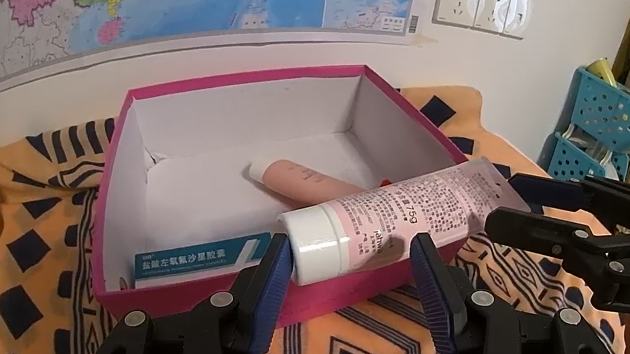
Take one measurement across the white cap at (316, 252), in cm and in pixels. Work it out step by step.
Physical size ≈ 3.0 cm
Endpoints: (305, 207), (323, 279)
Size in pixels = √((323 − 305)² + (279 − 207)²) = 74 px
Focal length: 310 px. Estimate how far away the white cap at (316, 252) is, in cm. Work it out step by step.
Distance from the camera = focal length × physical size ÷ size in pixels = 310 × 3.0 ÷ 74 = 12.6 cm
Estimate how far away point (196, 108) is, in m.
0.31
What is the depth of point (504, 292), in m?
0.27
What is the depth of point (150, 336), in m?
0.06
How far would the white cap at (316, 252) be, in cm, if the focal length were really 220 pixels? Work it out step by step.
Distance from the camera = focal length × physical size ÷ size in pixels = 220 × 3.0 ÷ 74 = 8.9 cm
